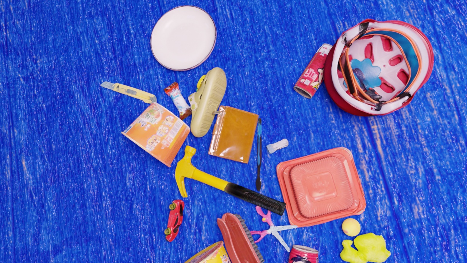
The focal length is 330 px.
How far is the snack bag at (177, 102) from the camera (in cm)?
91.8
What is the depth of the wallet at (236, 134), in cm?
85.1
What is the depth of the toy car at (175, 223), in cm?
85.0
